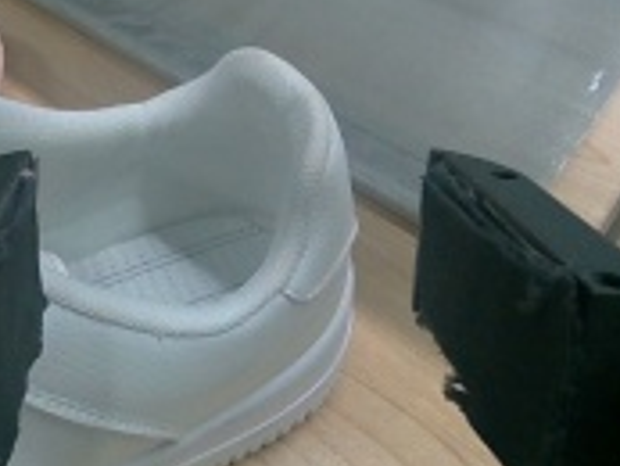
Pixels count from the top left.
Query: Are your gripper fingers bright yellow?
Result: No, the gripper fingers are black.
Query: From the camera's point of view, is the spot at pixel [489, 464] more than 50 cm away? (yes/no)
Result: no
Query: So how far away from us is the spot at pixel [456, 310] in this picture? A rough figure will do.
Result: about 10 cm
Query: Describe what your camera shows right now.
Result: A white sneaker sits between two dark gripper fingers on a light wood-grain surface, with a greyish, shiny sheet-like item behind it.
Query: Need depth of the white sneaker at [123, 148] from the camera. A rough figure will do.
Result: about 21 cm
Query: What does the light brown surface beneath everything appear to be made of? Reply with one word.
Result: Wood
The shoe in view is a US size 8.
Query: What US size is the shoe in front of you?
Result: The shoe is a US size 8.
Query: Looking at this photo, would you say the spot at pixel [277, 345] is nearer to the camera than the spot at pixel [123, 274]? (yes/no)
Result: yes
